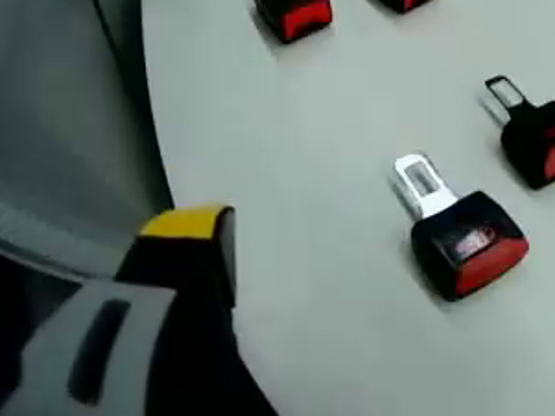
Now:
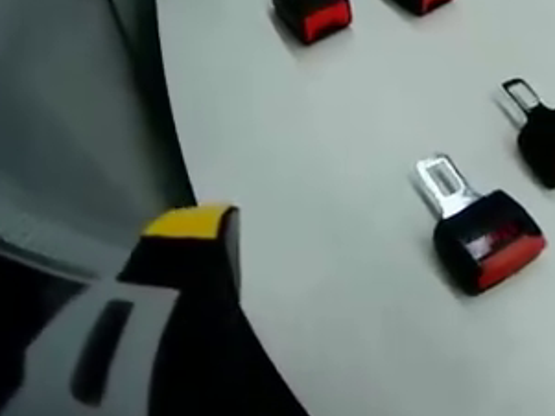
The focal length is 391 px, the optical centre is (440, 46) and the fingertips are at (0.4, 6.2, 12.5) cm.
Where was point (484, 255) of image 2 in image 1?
[463, 258]
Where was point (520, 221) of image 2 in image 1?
[501, 224]
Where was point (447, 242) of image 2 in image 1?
[424, 244]
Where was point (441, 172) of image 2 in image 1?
[419, 171]
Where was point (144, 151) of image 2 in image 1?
[132, 152]
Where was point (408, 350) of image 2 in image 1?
[386, 357]
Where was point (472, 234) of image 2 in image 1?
[451, 237]
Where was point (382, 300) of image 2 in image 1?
[359, 305]
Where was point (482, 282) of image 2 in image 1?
[461, 287]
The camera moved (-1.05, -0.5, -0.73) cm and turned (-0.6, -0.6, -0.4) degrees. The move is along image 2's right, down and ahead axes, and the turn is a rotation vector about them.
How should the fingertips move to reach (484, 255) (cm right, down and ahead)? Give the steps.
Match in image 1: (463, 258)
Lens distortion: too large to triangulate
Estimated depth ≈ 17.7 cm
Right of the camera ≈ 2.2 cm
Down from the camera ≈ 10.6 cm
From the fingertips = (right, down, depth) - fingertips = (2.2, 10.6, 17.7) - (0.4, 6.2, 12.5) = (1.8, 4.4, 5.2) cm
If I closed now, would that point be between the fingertips? no
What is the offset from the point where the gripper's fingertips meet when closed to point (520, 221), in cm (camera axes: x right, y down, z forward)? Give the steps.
Match in image 1: (501, 224)
Lens distortion: too large to triangulate
Estimated depth ≈ 19.2 cm
Right of the camera ≈ 4.3 cm
Down from the camera ≈ 9.5 cm
From the fingertips = (right, down, depth) - fingertips = (4.3, 9.5, 19.2) - (0.4, 6.2, 12.5) = (3.9, 3.3, 6.7) cm
If I closed now, would that point be between the fingertips? no
